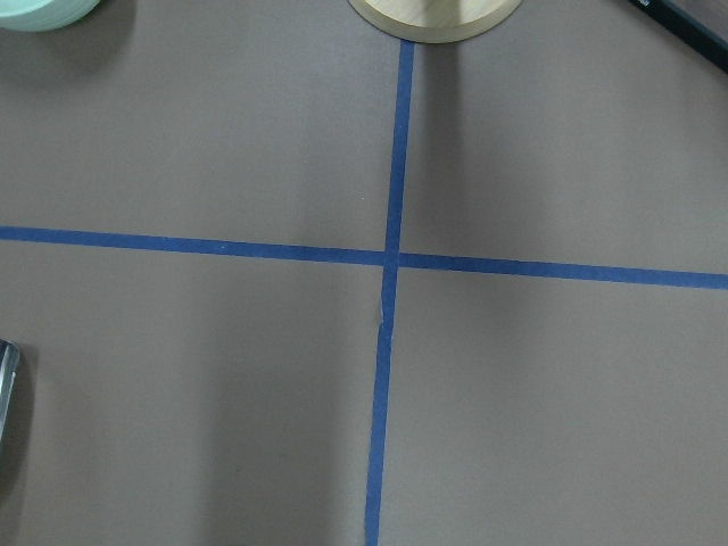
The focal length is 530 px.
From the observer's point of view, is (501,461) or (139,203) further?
(139,203)

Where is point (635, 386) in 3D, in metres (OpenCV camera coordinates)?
(0.179, 0.076, 0.348)

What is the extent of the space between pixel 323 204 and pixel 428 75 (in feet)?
0.387

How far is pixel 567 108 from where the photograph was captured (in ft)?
1.202

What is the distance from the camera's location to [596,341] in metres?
0.352

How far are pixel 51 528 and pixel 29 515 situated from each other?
0.060 ft

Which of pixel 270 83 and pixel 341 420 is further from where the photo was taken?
pixel 270 83

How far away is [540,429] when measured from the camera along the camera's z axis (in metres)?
0.349

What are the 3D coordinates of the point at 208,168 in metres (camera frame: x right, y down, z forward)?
(-0.111, -0.073, 0.374)

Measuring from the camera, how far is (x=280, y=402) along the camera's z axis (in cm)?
35.8

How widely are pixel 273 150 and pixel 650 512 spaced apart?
1.149 ft

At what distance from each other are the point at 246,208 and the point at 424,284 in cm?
13.6

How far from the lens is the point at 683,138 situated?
361 millimetres

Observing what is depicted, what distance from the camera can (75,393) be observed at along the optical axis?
0.365 metres

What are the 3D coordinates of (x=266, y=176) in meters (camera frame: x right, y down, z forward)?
(-0.070, -0.067, 0.372)

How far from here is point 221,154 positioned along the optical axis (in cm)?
37.5

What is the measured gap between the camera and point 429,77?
0.373 metres

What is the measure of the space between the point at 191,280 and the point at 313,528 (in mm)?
187

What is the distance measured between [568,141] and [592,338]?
0.446ft

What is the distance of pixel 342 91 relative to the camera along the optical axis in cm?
37.5
